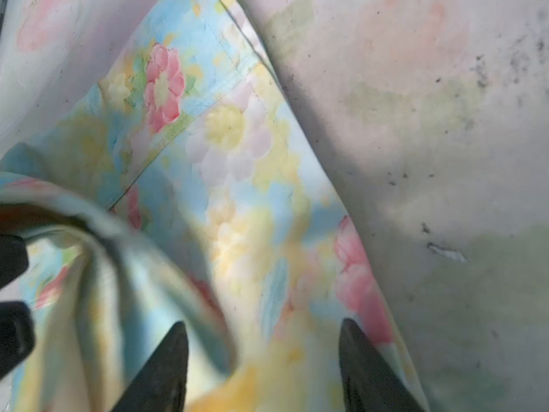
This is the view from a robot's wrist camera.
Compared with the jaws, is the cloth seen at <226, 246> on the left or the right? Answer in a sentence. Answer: With the gripper as reference, the cloth seen at <226, 246> sits to the left.
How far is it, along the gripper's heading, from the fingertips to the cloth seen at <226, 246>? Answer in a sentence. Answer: Ignoring sideways offset, the cloth seen at <226, 246> is ahead of the fingertips along the tool axis by 5.0cm.
